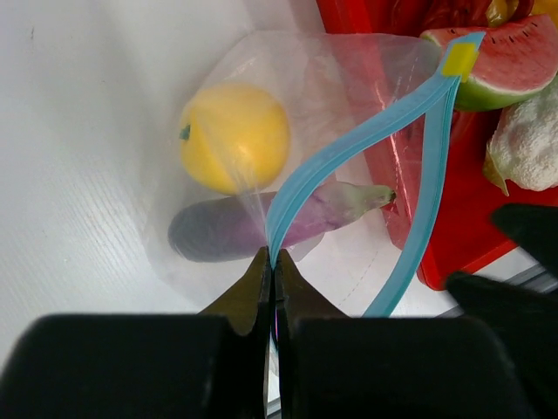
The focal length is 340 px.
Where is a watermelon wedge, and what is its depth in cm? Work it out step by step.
Location: (516, 65)
Edge pixels: (488, 28), (499, 107)
Span in the image = sqrt((499 - 488)^2 + (107 - 28)^2) = 80 px
Actual span: about 6.6 cm
Depth = focal length * actual span / span in the image = 340 * 6.6 / 80 = 28.1 cm
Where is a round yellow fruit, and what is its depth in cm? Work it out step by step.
Location: (235, 134)
Edge pixels: (180, 138), (289, 138)
Span in the image = 289 - 180 = 109 px
Actual span: about 7.6 cm
Depth = focal length * actual span / span in the image = 340 * 7.6 / 109 = 23.7 cm
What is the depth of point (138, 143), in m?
0.27
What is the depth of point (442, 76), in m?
0.15
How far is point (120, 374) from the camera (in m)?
0.03
